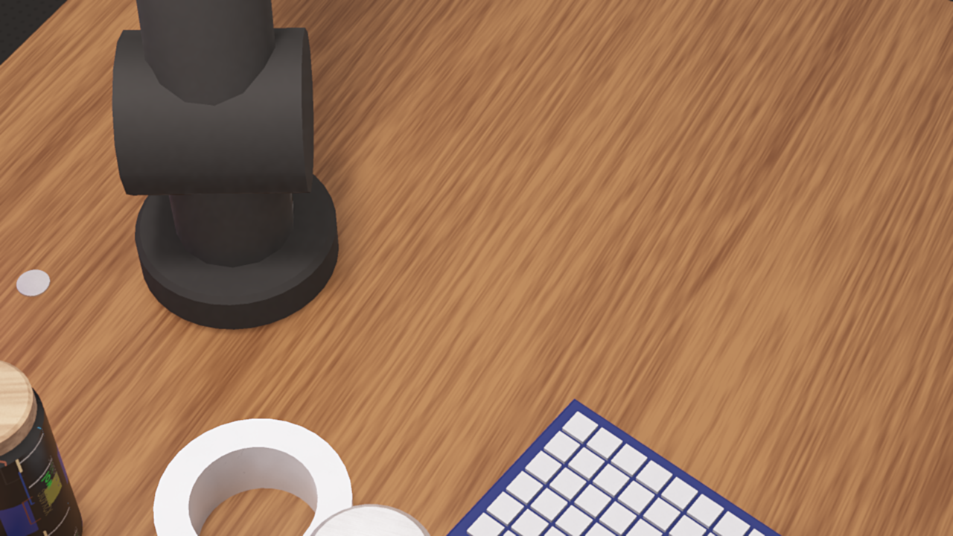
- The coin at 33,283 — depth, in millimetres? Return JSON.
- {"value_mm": 1128}
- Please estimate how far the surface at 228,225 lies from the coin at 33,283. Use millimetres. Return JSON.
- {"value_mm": 161}
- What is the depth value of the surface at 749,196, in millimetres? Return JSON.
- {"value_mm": 1187}
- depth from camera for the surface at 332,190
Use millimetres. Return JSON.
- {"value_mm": 1186}
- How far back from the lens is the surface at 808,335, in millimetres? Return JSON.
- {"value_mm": 1111}
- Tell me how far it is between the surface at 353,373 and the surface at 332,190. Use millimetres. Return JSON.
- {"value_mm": 161}
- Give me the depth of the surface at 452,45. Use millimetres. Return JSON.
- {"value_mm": 1280}
